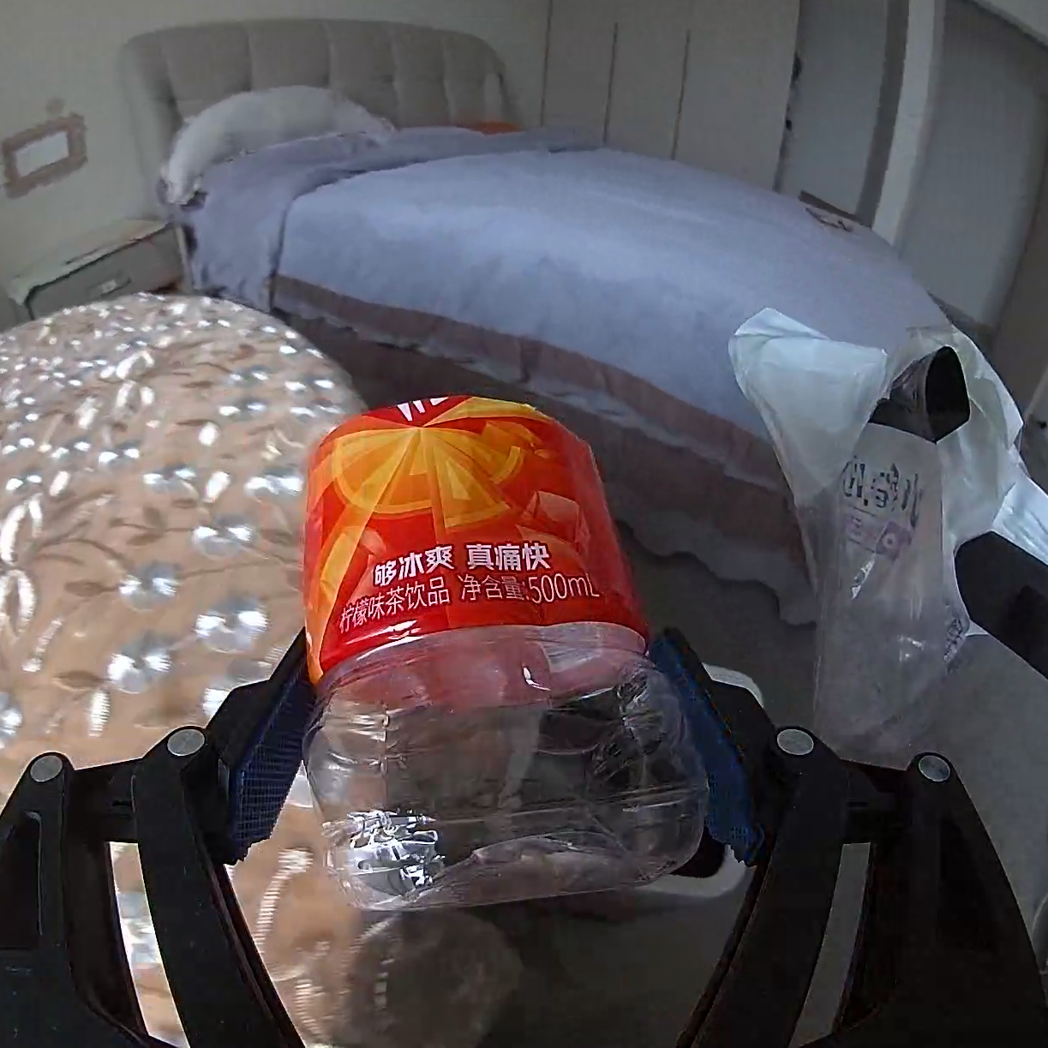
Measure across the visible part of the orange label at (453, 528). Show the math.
Actual size ≈ 6.5 cm
Edges: (305, 548), (607, 508)
Size in the image = √((607 − 305)² + (548 − 508)²) = 305 px
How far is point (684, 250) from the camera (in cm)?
66.7
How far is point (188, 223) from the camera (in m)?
1.07
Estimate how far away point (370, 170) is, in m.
1.05
